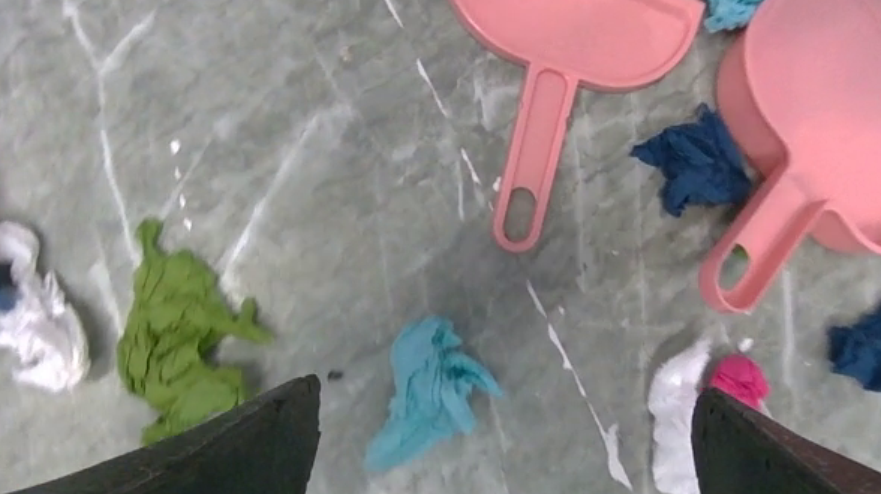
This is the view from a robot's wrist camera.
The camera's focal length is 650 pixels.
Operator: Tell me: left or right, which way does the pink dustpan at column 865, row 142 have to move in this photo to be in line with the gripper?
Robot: left
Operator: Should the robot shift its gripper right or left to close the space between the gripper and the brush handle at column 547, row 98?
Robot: right
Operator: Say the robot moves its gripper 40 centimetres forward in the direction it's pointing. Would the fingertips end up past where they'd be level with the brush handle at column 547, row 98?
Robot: yes
